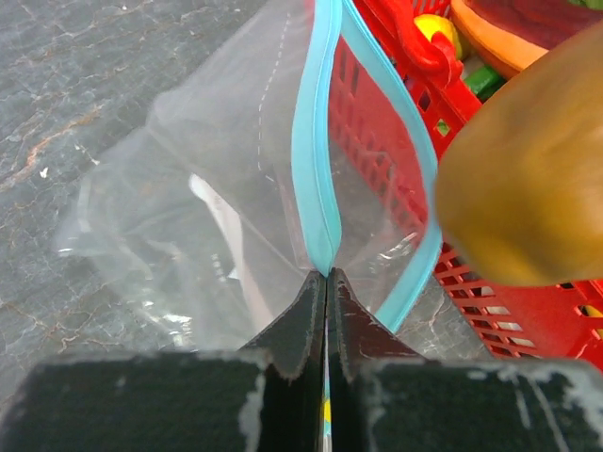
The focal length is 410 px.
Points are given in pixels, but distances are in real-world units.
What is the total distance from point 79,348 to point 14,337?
0.055m

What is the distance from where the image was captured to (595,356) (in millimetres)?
211

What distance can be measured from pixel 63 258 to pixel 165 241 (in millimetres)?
92

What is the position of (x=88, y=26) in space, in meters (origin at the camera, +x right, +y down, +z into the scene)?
(-0.230, -0.216, 0.456)

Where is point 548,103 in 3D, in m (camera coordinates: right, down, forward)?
(0.051, -0.025, 0.080)

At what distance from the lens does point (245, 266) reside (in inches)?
14.28

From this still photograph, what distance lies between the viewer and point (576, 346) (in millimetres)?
224

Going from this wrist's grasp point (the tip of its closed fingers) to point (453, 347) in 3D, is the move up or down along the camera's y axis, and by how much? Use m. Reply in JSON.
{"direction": "down", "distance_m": 0.099}

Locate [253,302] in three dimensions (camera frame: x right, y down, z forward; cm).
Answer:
(-4.0, 6.6, 35.5)

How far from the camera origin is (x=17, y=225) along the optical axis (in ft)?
1.298

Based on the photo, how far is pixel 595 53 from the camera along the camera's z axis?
7.6 cm

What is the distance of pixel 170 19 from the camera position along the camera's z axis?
1.526 feet

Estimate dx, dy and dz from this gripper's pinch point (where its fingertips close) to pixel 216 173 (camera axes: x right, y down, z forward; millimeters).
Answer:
(-88, -68, 238)

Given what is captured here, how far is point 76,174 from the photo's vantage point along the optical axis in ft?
1.350

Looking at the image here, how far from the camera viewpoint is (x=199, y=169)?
1.293 ft

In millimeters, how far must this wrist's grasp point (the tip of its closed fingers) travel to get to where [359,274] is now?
196

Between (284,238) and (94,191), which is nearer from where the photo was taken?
(284,238)

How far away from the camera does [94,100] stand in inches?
17.06

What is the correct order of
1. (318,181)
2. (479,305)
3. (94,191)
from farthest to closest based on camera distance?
(94,191) → (479,305) → (318,181)

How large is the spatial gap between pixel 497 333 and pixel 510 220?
11.19 inches

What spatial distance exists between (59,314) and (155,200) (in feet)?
0.429

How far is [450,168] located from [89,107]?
0.431 metres

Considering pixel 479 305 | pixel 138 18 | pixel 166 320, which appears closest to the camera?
pixel 479 305

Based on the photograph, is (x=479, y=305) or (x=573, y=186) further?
(x=479, y=305)

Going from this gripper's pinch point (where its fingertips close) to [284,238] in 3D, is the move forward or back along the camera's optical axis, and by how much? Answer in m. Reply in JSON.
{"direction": "forward", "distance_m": 0.201}

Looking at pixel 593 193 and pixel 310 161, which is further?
pixel 310 161

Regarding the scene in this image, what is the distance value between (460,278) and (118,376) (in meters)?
0.332
